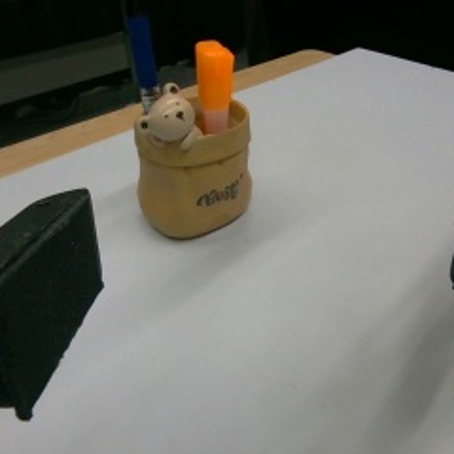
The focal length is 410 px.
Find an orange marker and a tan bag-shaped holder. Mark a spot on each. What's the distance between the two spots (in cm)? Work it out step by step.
Orange marker: pixel (214, 55), depth ≈ 23.7 cm
Tan bag-shaped holder: pixel (193, 184), depth ≈ 26.9 cm
Offset across the image ≈ 7.3 cm
Depth offset = 26.9 − 23.7 = 3.2 cm
Total distance = √(offset across the image² + depth offset²) = √(7.3² + 3.2²) = 8.0 cm
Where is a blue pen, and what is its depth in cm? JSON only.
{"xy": [139, 21], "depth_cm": 21.9}
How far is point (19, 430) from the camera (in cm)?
19.2
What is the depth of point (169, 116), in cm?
23.3
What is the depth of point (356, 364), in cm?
21.8
